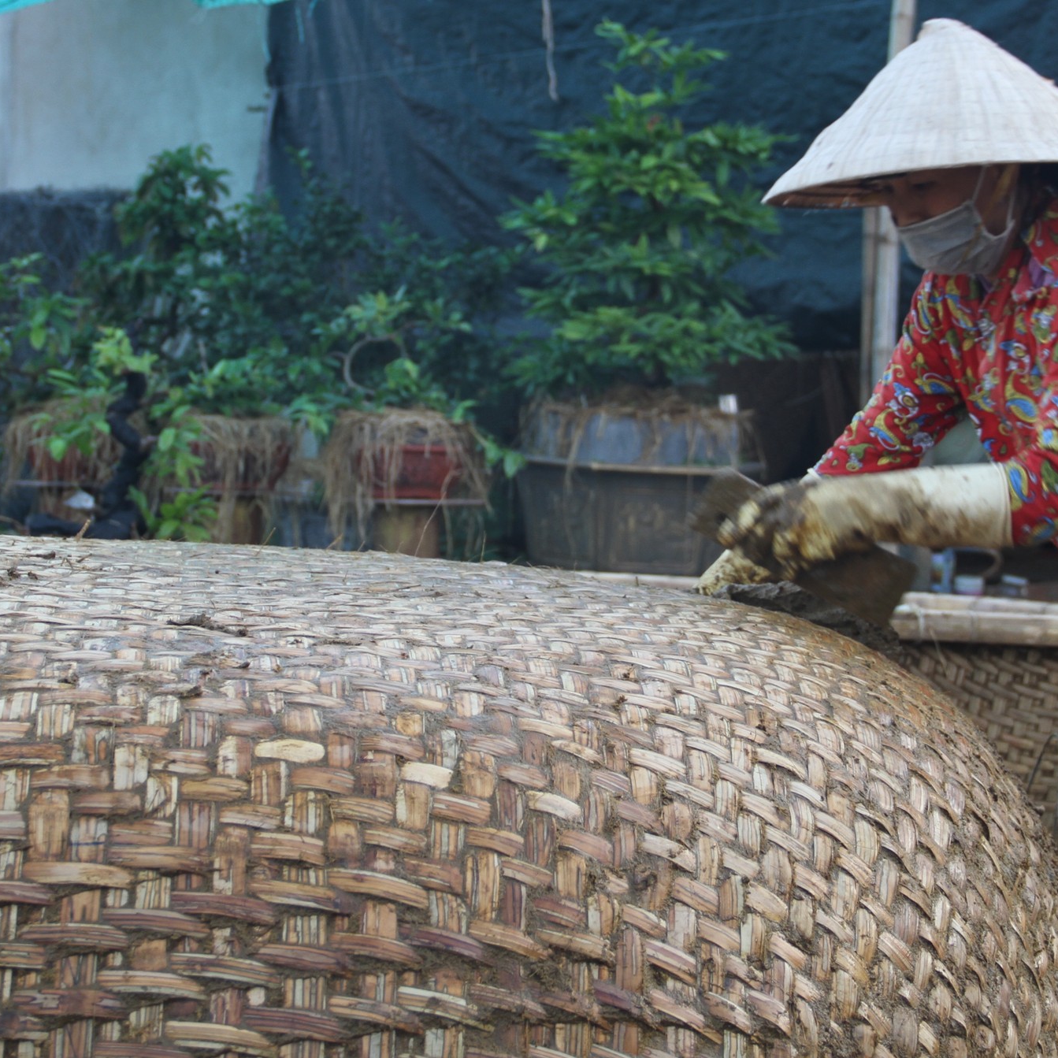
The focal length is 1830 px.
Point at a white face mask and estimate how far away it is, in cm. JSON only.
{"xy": [959, 239], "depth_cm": 198.4}
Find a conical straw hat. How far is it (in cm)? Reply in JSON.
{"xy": [952, 121], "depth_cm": 193.9}
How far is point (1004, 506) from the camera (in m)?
1.838
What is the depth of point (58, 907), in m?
1.429
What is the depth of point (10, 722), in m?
1.477
